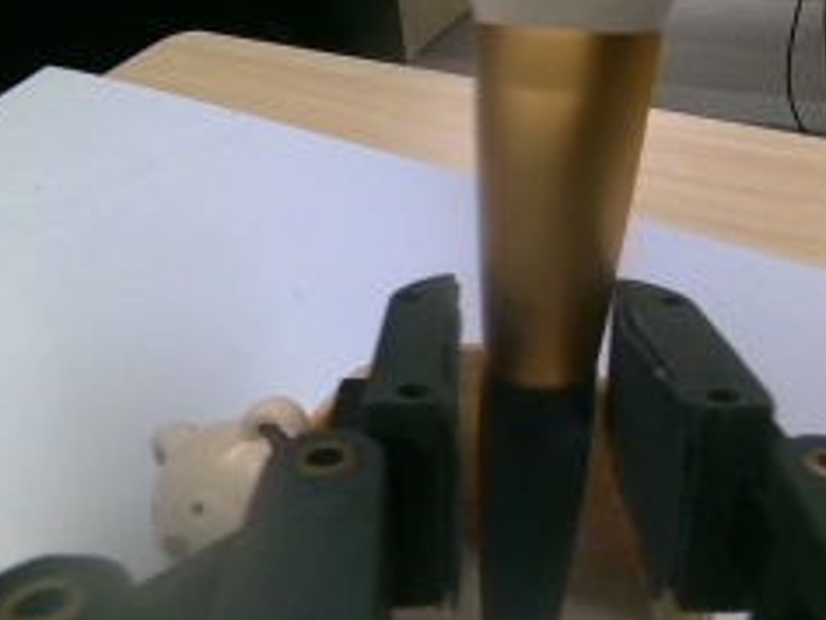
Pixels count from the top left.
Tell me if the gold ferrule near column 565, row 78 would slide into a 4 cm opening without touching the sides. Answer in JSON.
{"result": true}
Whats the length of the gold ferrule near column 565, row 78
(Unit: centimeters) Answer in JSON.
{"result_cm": 3.9}
